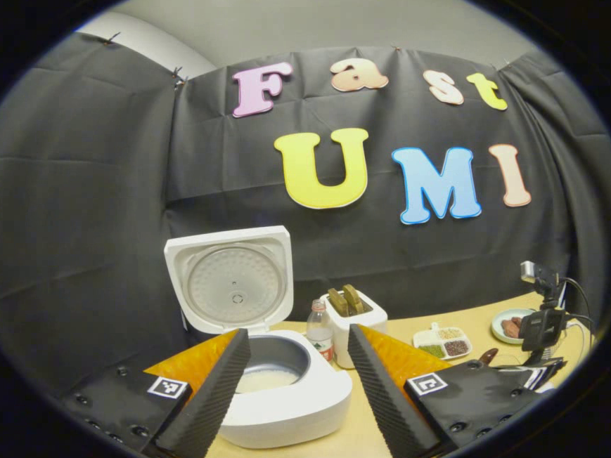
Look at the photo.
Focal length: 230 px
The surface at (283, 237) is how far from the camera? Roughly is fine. approx. 45 cm
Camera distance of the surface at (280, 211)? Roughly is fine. approx. 84 cm
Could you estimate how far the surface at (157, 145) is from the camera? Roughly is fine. approx. 80 cm
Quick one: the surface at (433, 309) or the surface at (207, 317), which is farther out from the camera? the surface at (433, 309)
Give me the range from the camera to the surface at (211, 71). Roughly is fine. approx. 87 cm
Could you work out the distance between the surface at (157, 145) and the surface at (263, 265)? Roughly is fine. approx. 86 cm
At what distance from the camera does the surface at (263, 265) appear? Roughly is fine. approx. 46 cm
